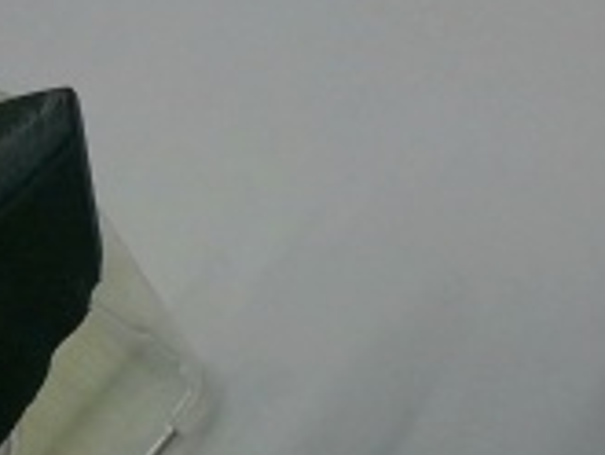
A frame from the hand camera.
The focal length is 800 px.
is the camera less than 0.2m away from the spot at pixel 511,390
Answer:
yes
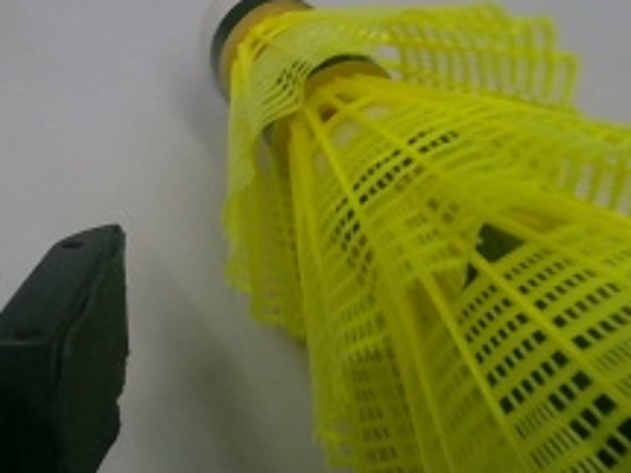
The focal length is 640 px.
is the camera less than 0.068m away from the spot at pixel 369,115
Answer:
no
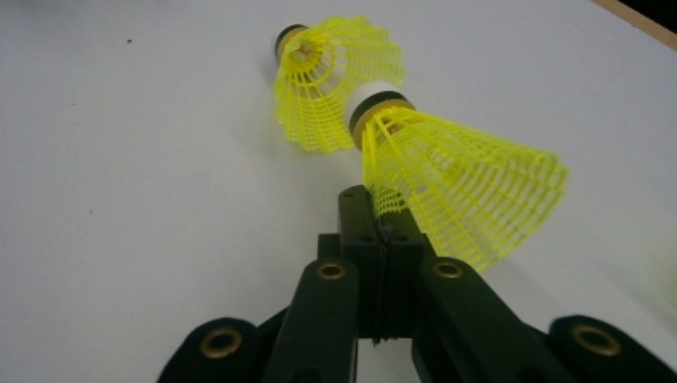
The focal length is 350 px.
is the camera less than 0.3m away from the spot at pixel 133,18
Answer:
yes
